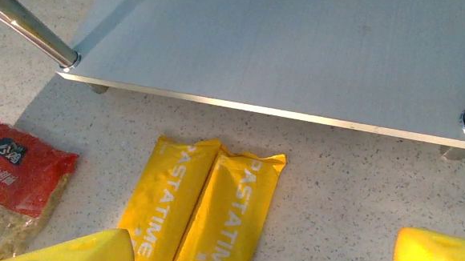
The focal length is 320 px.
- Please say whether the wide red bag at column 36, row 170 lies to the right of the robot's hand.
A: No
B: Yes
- A
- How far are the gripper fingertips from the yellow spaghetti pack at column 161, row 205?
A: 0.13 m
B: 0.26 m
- B
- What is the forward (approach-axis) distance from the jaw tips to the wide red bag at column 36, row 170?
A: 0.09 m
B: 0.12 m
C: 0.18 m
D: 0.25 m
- D
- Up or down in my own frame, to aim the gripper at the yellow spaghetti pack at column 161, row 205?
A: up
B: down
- B
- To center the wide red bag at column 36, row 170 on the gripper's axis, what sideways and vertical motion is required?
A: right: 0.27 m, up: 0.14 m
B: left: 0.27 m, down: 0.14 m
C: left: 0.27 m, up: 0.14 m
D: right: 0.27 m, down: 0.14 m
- B
